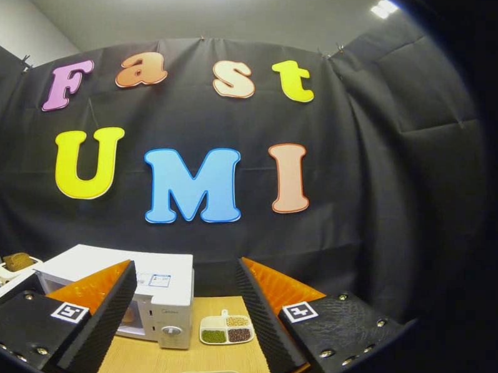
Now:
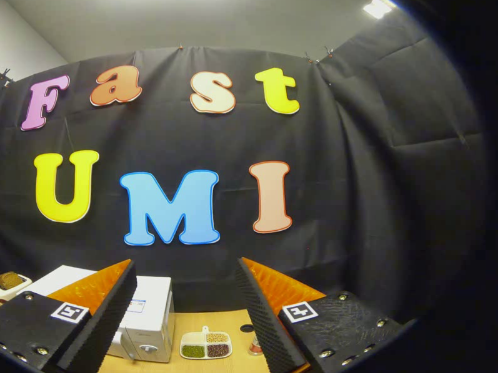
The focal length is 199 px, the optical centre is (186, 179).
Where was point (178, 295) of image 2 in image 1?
[200, 274]
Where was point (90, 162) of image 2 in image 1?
[115, 138]
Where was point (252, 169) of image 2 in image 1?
[271, 150]
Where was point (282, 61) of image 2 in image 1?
[296, 54]
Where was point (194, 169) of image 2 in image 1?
[217, 148]
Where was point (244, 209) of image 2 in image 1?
[263, 188]
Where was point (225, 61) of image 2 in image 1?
[244, 52]
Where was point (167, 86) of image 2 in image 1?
[190, 71]
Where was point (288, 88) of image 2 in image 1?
[303, 79]
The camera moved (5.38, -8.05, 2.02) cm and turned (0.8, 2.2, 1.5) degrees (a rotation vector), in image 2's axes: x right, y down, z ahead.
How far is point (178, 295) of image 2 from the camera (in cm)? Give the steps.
Same point in image 1: (200, 274)
Lens distortion: too large to triangulate
Depth ≈ 63.6 cm
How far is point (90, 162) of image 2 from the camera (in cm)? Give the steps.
Same point in image 1: (115, 138)
Lens distortion: too large to triangulate
Depth ≈ 67.3 cm
